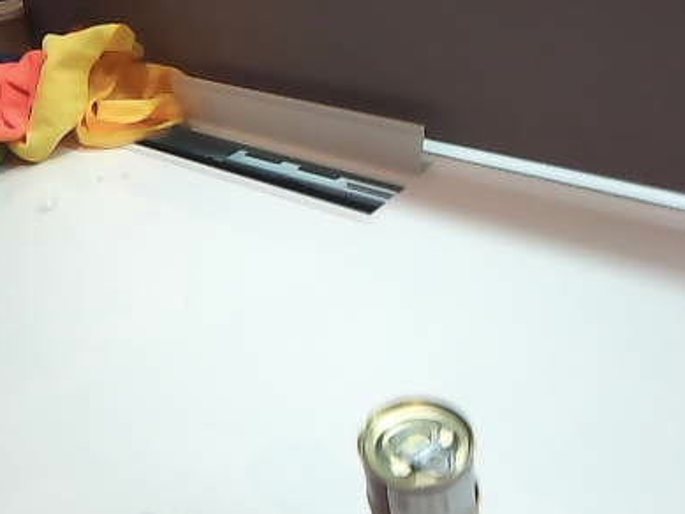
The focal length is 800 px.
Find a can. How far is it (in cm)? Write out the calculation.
Pixel: (414, 444)
Edges: (364, 470), (470, 463)
Size in the image = √((470 - 364)² + (470 - 463)²) = 106 px
True size ≈ 4.8 cm
Depth = focal length · true size / size in the image = 800 · 4.8 / 106 = 36.2 cm
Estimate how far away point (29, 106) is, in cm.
97.5
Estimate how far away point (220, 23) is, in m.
0.954
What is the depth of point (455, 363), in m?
0.576
